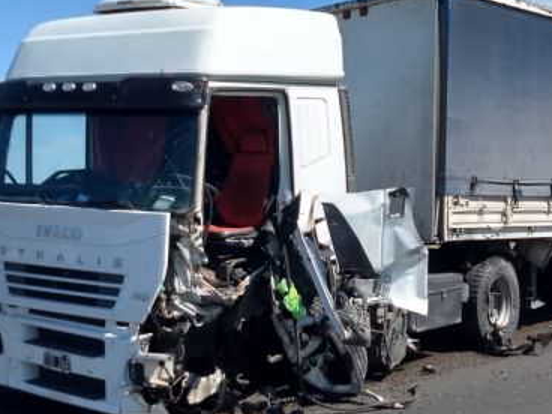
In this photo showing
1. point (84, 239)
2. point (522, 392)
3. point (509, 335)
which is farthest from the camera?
point (509, 335)

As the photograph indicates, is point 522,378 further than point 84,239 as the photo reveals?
Yes

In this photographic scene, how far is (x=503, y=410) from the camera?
7.83 meters

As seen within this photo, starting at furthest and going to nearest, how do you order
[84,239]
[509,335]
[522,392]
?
[509,335] → [522,392] → [84,239]

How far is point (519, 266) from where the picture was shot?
1121 cm

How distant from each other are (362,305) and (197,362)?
1763 millimetres

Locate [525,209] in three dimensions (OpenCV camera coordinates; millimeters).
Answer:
(2781, 25, 10623)

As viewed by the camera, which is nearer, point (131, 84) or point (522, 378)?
point (131, 84)

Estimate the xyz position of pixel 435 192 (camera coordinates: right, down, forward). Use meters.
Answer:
(1.55, -0.14, 9.32)

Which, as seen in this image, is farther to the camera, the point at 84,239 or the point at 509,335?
the point at 509,335

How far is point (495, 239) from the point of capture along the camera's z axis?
33.4 ft

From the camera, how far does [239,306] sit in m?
7.12

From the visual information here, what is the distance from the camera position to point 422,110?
944 centimetres

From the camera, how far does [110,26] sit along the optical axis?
7.75 meters

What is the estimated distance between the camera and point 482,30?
984cm

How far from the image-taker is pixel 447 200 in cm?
937

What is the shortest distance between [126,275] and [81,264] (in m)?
0.42

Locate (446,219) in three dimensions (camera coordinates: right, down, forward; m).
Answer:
(1.66, 0.12, 9.33)

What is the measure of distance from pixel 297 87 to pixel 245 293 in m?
1.77

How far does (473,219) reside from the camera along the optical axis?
32.0 ft

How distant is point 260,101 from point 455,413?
2.97 metres

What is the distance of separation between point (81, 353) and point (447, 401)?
315cm

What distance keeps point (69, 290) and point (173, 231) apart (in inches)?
38.1
